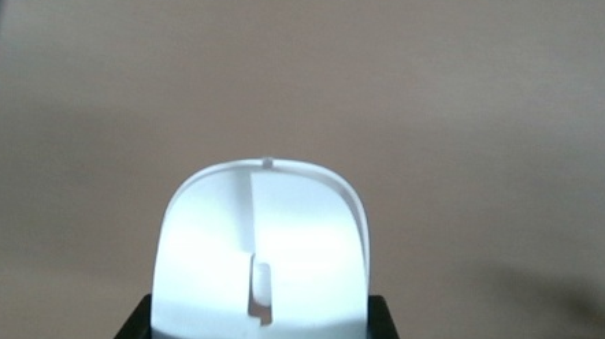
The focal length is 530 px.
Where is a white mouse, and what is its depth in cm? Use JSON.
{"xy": [262, 312], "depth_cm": 13.2}
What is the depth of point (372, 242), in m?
0.388
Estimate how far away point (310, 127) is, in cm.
37.5
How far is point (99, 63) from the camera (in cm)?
35.9
